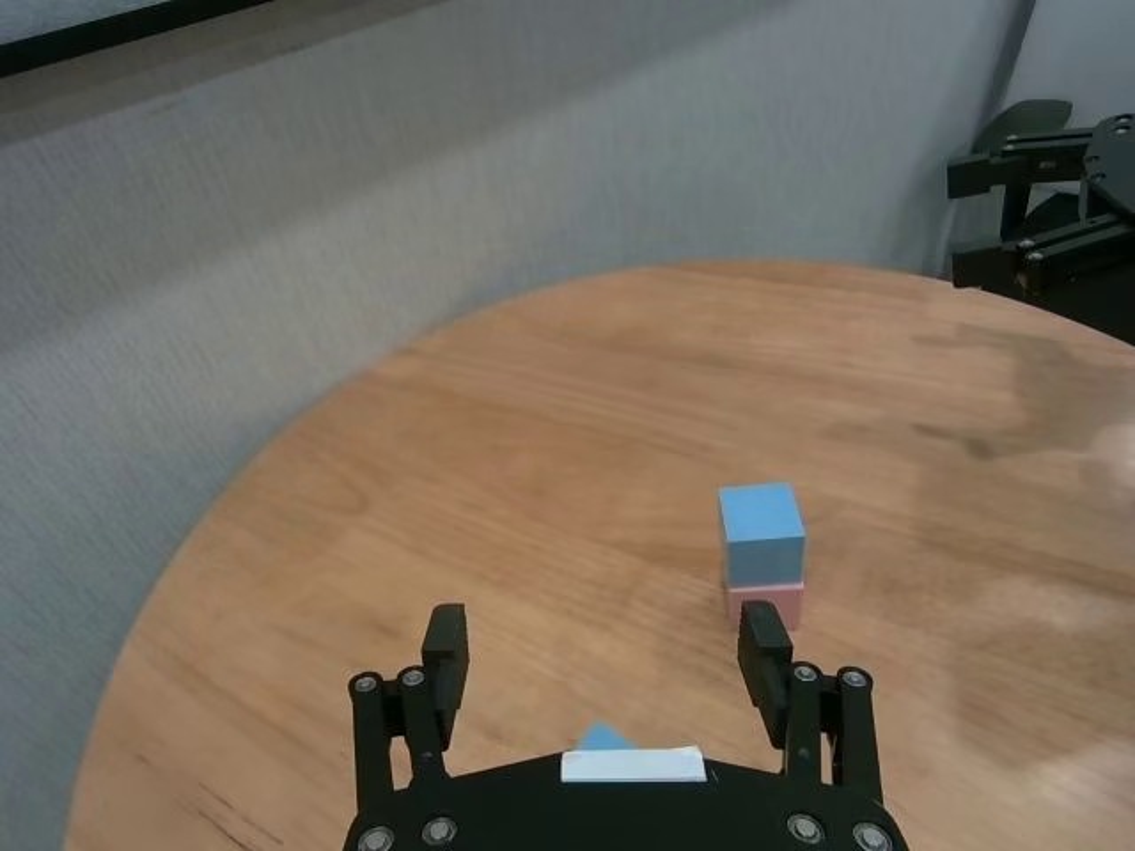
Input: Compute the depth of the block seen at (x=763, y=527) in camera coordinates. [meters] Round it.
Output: The range from the camera to the block seen at (x=763, y=527) is 0.27 meters.
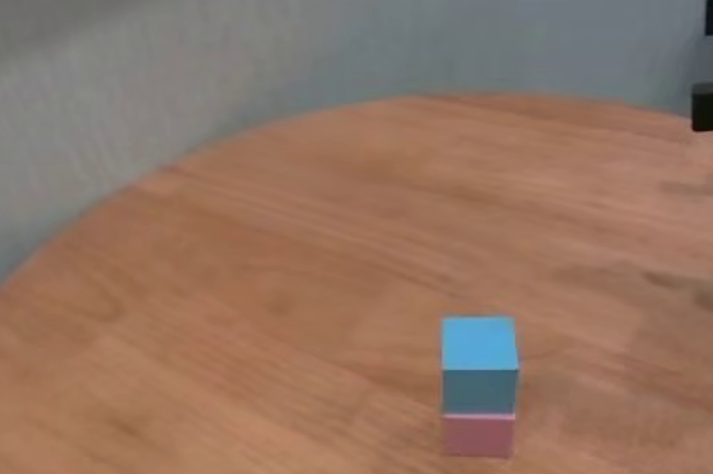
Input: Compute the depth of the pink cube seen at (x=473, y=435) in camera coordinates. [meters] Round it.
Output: The range from the camera to the pink cube seen at (x=473, y=435) is 0.30 meters.
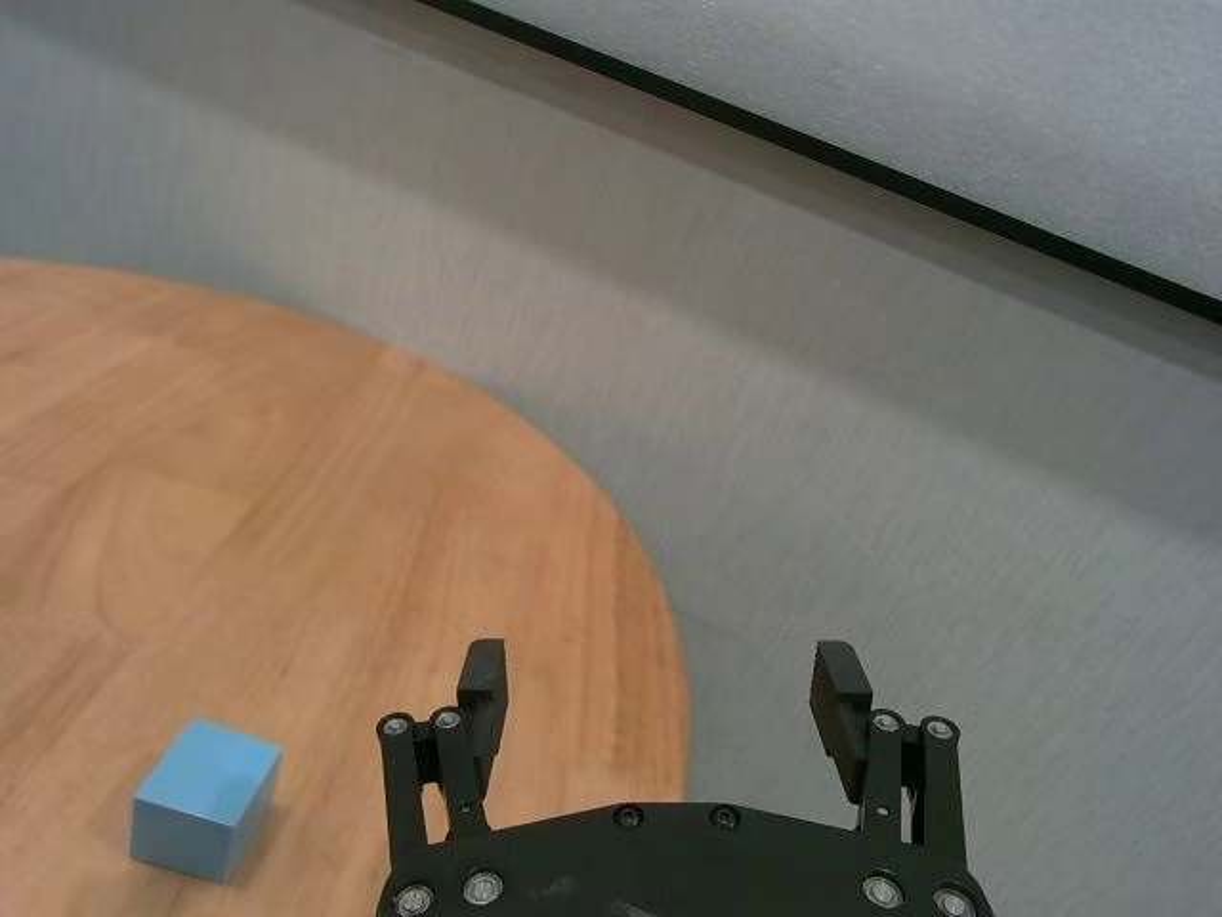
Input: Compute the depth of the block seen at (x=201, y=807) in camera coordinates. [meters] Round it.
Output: The range from the camera to the block seen at (x=201, y=807) is 0.22 meters.
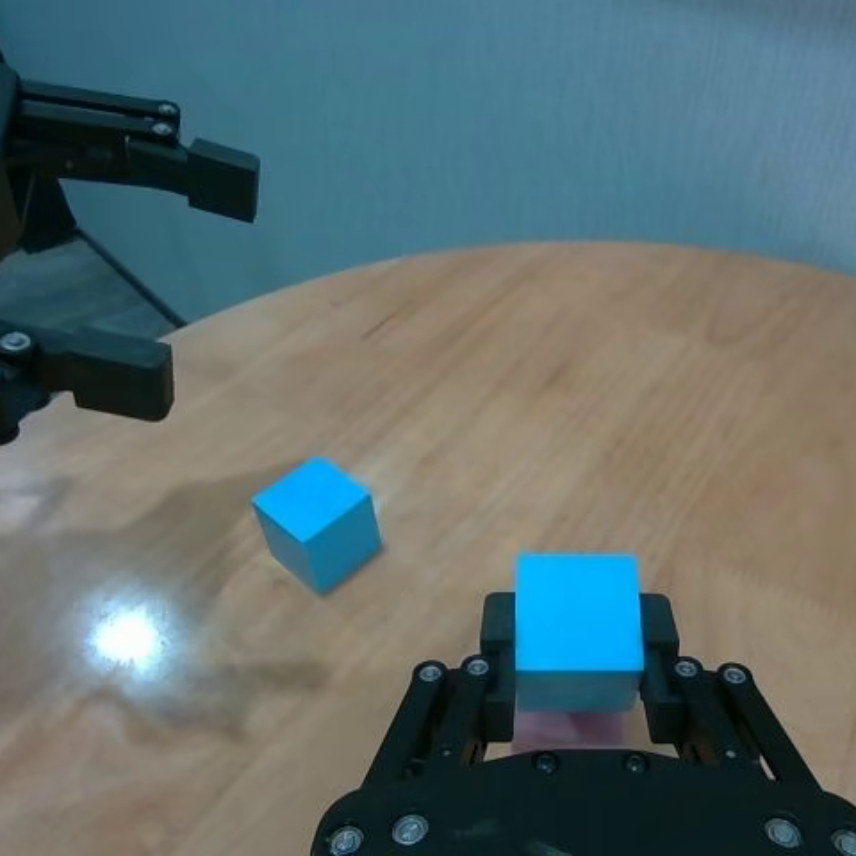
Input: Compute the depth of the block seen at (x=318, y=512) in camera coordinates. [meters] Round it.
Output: The range from the camera to the block seen at (x=318, y=512) is 0.24 meters.
